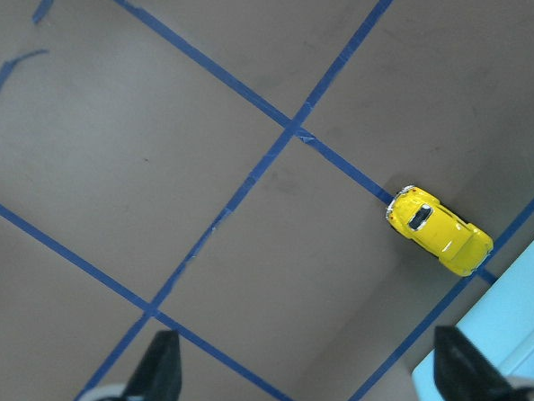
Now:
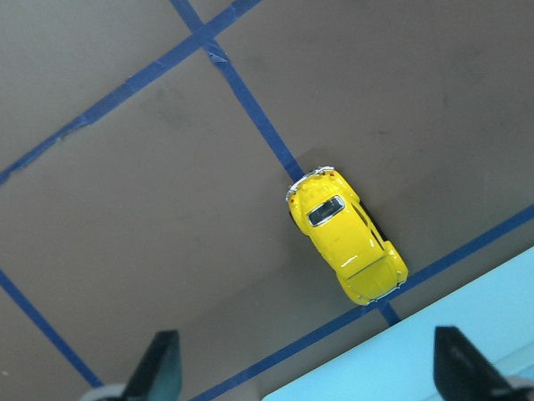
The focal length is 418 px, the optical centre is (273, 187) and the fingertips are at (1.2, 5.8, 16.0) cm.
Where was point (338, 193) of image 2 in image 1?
[424, 202]
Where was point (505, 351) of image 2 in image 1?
out of view
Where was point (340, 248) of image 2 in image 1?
[439, 239]
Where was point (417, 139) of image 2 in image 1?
[464, 144]
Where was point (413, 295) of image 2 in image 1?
[500, 256]
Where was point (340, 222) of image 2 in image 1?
[433, 221]
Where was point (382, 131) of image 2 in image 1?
[437, 147]
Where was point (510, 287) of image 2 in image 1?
out of view
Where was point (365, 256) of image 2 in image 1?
[458, 239]
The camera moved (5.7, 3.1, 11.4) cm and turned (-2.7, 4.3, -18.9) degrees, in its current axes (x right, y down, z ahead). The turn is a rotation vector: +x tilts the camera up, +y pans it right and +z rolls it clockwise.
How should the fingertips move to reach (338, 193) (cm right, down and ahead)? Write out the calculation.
Match in image 1: (424, 202)
Lens distortion: small
Corrected for the turn = (424, 202) rotated by (2.7, -4.3, 18.9) degrees = (380, 224)
Shift in x = 380 − 338 = 42 px
Pixels from centre = 380 − 273 = 107 px
Depth = (focal length × move right − pixels from centre × move ahead) / shift = (418 × 5.7 − 107 × 11.4) / 42 = (2382.6 − 1219.8) / 42 = 1162.8 / 42 = 27.7 cm
Right of the camera = (x − centre x) × depth / focal length = (338 − 273) × 27.7 / 418 = 4.3 cm
Down from the camera = (y − centre y) × depth / focal length = (193 − 187) × 27.7 / 418 = 0.4 cm
Offset = (right, down, depth) − fingertips = (4.3, 0.4, 27.7) − (1.2, 5.8, 16.0) = (3.1, -5.4, 11.7) cm
Is that point where the fingertips would close? no
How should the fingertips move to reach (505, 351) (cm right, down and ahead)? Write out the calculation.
Match in image 1: out of view, so can't triangulate
Estimated depth ≈ 33.3 cm
Right of the camera = (x − centre x) × depth / focal length = (505 − 273) × 33.3 / 418 = 18.5 cm
Down from the camera = (y − centre y) × depth / focal length = (351 − 187) × 33.3 / 418 = 13.1 cm
Offset = (right, down, depth) − fingertips = (18.5, 13.1, 33.3) − (1.2, 5.8, 16.0) = (17.3, 7.3, 17.3) cm
Is that point where the fingertips would close? no
